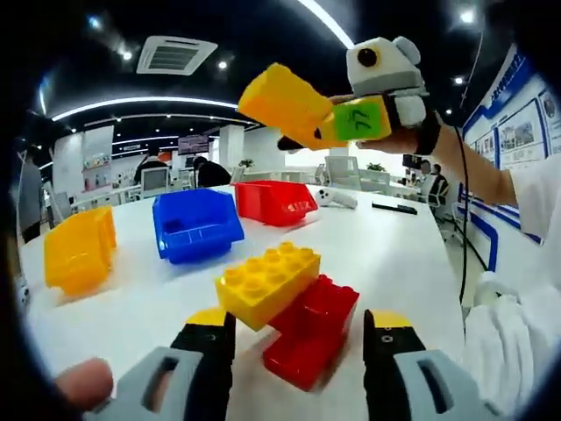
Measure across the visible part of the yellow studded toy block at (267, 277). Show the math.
Physical span ≈ 3.7 cm
Endpoints: (250, 258), (291, 304)
Span in the image = √((291 − 250)² + (304 − 258)²) = 62 px
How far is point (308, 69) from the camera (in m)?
2.367
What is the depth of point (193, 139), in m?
2.699
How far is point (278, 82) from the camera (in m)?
0.065
